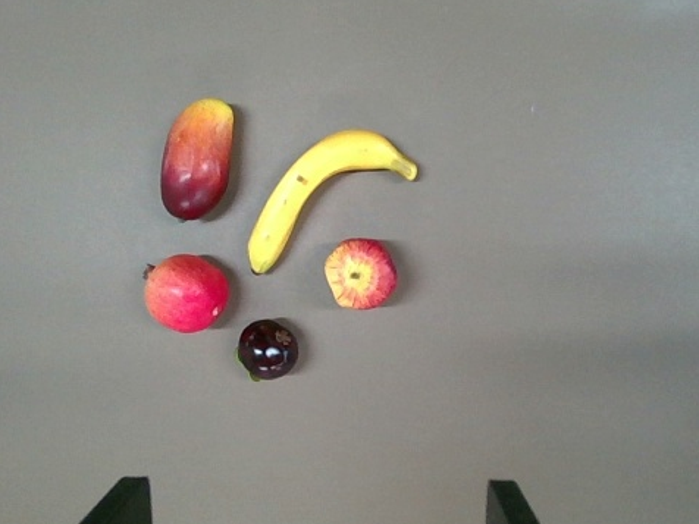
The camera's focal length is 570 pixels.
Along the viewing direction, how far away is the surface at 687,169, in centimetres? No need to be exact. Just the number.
54

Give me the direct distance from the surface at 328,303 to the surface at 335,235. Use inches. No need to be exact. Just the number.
3

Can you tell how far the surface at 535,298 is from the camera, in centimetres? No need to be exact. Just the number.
57

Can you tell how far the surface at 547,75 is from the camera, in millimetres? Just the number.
555

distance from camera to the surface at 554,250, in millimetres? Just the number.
561

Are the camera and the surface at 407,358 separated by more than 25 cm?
yes

